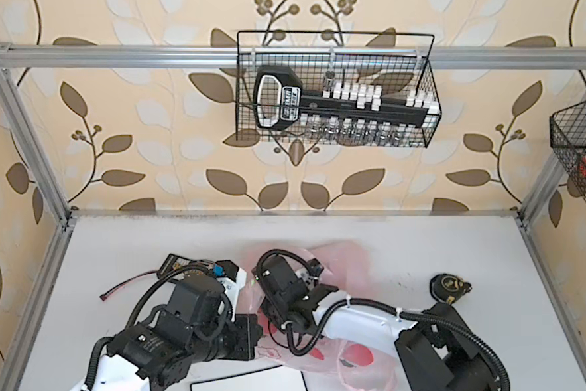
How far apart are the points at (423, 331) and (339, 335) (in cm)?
13.7
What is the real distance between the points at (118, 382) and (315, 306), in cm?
32.8
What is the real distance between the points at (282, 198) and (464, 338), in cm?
71.9
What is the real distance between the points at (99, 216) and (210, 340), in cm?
71.1
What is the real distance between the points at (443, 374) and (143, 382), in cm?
34.5
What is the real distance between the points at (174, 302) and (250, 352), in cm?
14.6
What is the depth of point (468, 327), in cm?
60.6
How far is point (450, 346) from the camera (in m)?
0.630
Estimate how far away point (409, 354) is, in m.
0.571
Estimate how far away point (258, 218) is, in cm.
123.9
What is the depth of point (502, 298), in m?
1.066
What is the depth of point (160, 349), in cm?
56.9
